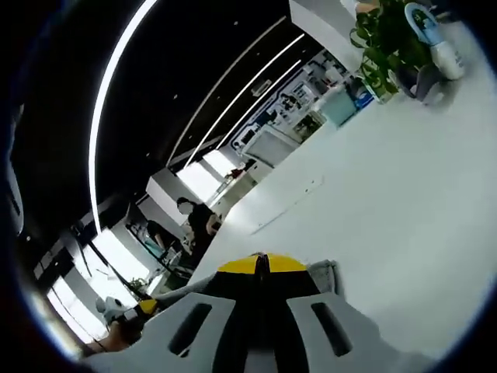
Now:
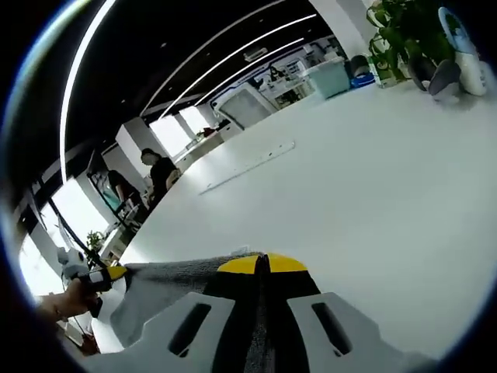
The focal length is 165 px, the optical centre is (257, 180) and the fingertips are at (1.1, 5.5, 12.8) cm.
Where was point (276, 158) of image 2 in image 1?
[310, 193]
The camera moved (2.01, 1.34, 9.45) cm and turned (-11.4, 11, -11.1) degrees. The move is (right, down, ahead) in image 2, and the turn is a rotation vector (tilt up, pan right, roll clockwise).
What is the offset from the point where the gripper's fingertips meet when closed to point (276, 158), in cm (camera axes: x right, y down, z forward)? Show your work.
Match in image 1: (310, 193)
Lens distortion: small
Corrected for the turn = (310, 193) rotated by (11.4, -11, 11.1) degrees = (277, 167)
Disparity in y = 167 - 158 = 9 px, too small to triangulate
Estimated depth ~ 34.1 cm
Right of the camera ~ 3.8 cm
Down from the camera ~ -4.8 cm
Offset = (right, down, depth) - fingertips = (3.8, -4.8, 34.1) - (1.1, 5.5, 12.8) = (2.7, -10.3, 21.3) cm
Between the fingers? no
